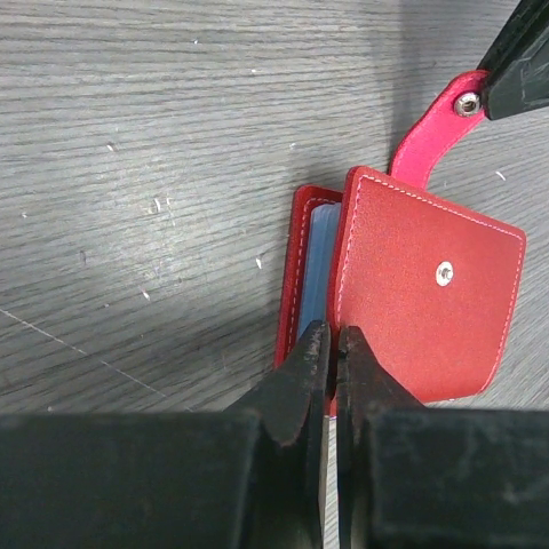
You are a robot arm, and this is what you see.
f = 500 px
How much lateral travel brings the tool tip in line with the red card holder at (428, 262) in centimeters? 3.3 to the right
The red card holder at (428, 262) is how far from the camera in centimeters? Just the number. 17.0
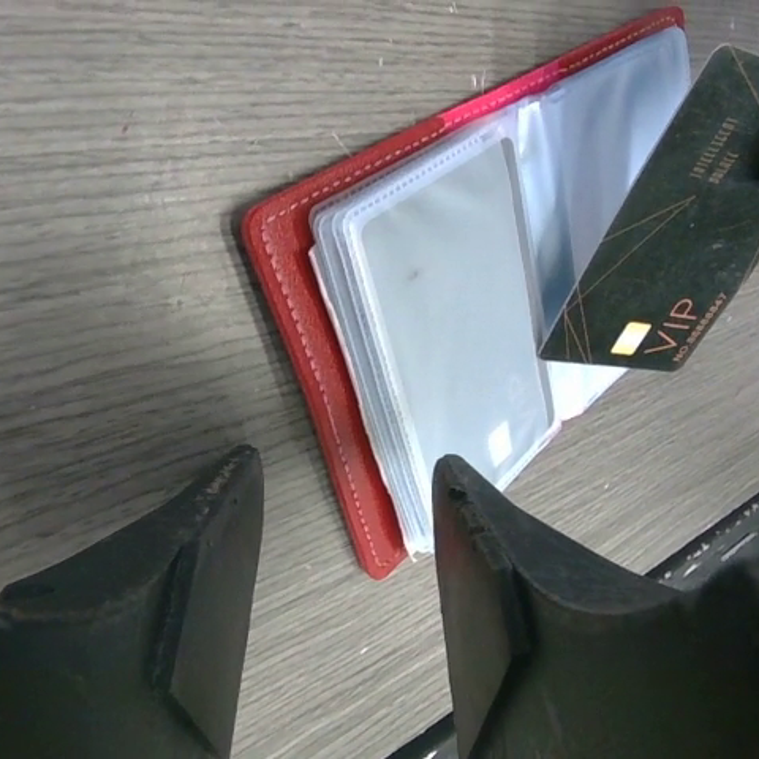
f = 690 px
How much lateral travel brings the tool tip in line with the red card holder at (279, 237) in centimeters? 1.2 to the left
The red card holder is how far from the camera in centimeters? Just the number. 13.4
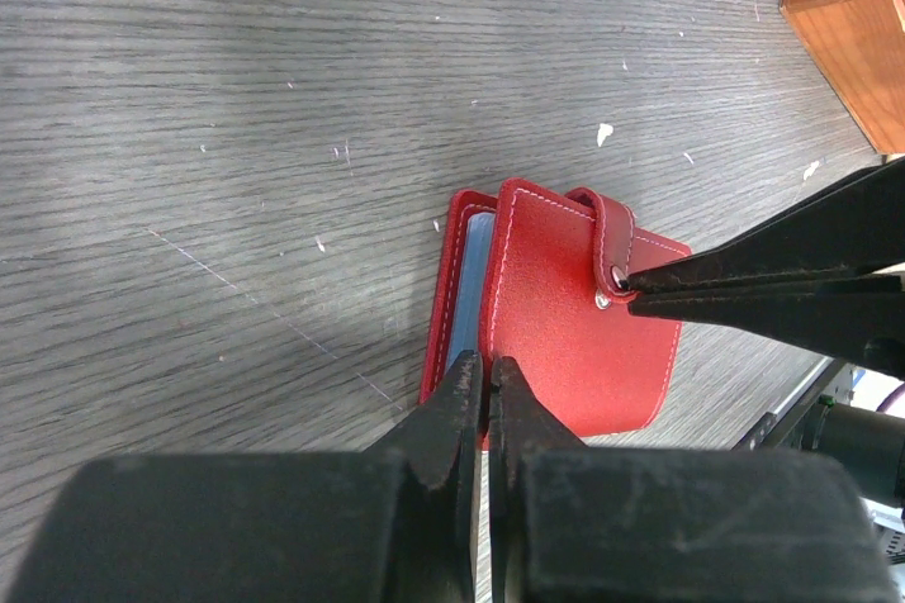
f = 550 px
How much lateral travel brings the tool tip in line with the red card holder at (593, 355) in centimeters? 3.5 to the right
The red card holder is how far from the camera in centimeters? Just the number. 17.4
